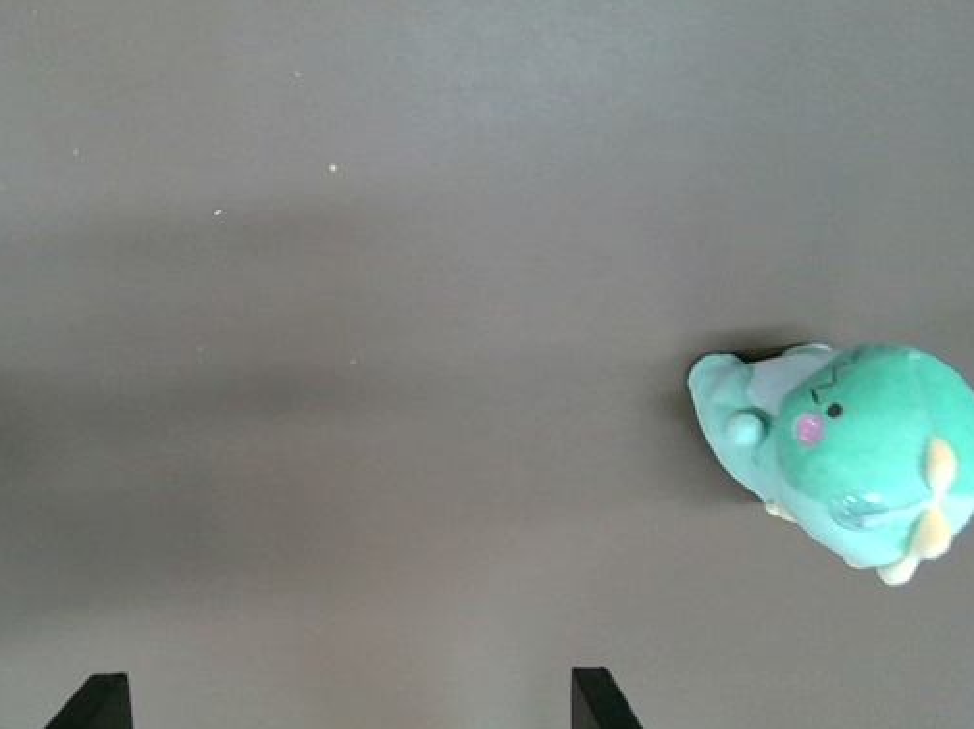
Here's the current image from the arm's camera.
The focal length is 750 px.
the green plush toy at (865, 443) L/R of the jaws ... Right.
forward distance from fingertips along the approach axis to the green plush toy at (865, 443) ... 0.220 metres.
